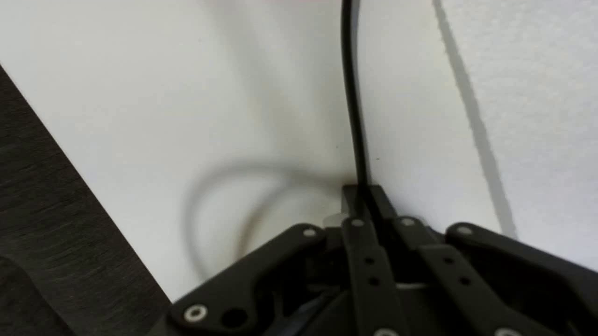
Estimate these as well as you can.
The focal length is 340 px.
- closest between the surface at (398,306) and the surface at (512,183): the surface at (398,306)
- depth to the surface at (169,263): 20.4 cm
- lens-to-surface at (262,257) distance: 10.6 cm
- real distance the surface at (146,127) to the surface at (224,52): 5.6 cm
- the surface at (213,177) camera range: 17.8 cm
